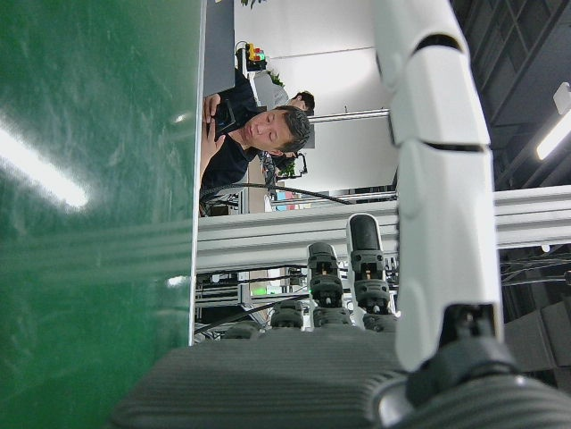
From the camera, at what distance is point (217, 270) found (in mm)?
496

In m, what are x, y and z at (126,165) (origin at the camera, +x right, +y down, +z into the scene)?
(-0.084, -0.027, 0.218)

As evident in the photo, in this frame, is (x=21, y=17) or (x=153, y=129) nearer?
(x=21, y=17)

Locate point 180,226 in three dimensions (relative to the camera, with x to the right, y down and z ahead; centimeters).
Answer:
(-7.8, 0.7, 30.5)

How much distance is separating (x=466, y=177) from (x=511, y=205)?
47.1 centimetres

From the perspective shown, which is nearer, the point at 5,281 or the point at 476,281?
the point at 476,281

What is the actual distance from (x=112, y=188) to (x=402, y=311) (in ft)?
0.55

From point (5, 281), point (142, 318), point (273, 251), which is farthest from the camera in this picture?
point (273, 251)

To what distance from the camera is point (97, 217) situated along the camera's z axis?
18.0 cm

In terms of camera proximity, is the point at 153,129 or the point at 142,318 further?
the point at 153,129

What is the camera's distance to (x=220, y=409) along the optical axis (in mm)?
78

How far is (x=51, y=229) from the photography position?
14.5 cm

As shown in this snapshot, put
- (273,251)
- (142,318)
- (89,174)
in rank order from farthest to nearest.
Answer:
1. (273,251)
2. (142,318)
3. (89,174)

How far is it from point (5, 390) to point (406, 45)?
0.14 metres

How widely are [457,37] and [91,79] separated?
16.2cm

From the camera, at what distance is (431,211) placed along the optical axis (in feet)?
0.23

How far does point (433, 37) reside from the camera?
0.08 metres

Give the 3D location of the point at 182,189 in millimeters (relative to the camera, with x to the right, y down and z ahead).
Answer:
(-80, -21, 317)

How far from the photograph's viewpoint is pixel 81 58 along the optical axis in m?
0.17

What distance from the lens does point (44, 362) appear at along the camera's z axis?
0.447ft

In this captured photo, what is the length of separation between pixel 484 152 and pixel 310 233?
417mm

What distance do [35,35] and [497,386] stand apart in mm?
167

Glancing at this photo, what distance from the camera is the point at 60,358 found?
0.478 feet
